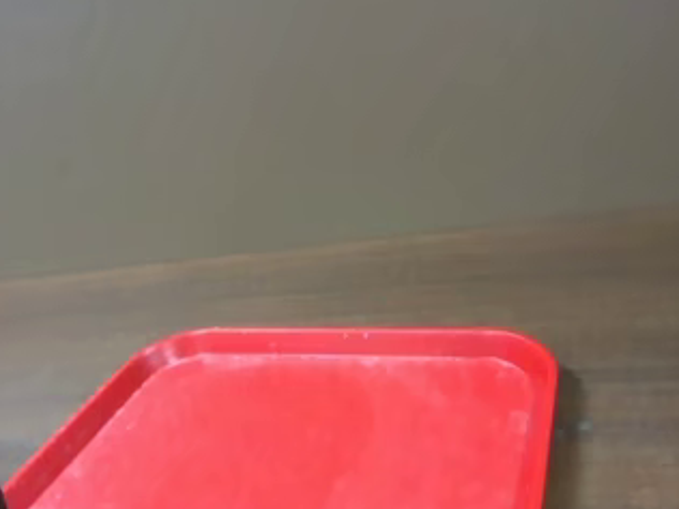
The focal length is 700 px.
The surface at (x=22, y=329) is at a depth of 63.3 cm.
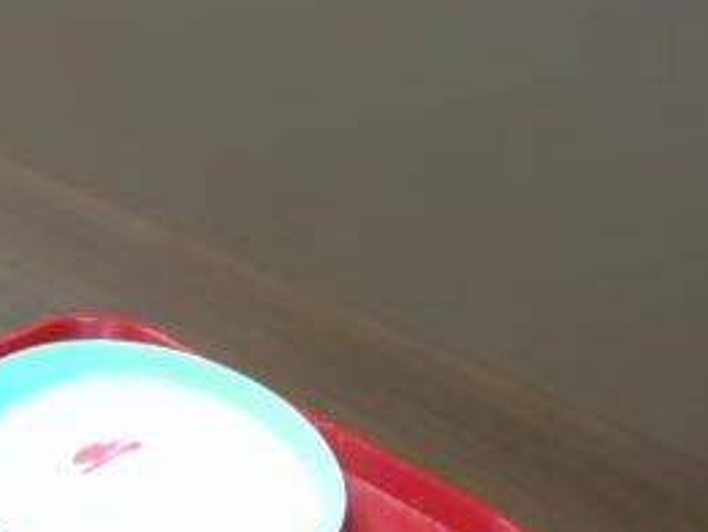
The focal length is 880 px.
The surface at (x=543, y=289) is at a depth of 61.4 cm.
